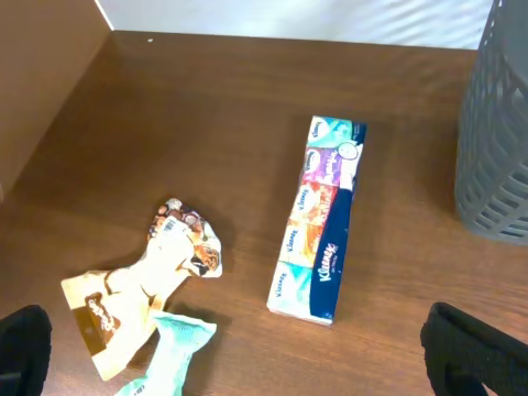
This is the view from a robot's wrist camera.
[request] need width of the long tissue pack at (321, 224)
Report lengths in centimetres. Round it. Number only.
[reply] 7
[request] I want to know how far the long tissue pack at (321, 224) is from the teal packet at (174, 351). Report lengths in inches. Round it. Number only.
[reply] 9
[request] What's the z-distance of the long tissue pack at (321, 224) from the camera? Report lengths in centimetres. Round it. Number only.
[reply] 43
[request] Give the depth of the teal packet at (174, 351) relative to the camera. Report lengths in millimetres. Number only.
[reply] 420
